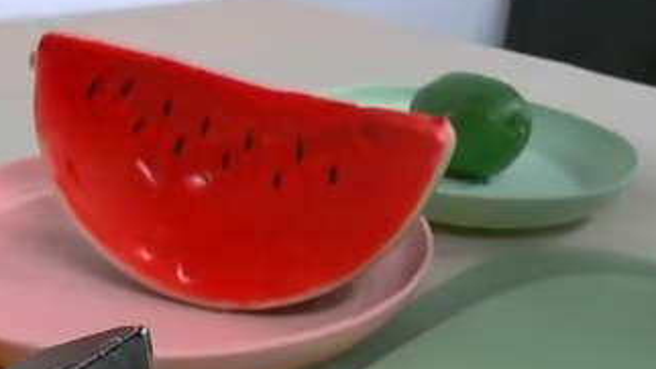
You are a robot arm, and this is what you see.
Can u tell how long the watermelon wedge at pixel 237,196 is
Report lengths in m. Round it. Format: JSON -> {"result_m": 0.13}
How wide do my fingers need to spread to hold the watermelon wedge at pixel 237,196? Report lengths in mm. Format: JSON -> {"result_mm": 78}
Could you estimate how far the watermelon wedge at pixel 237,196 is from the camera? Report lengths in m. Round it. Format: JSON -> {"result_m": 0.28}
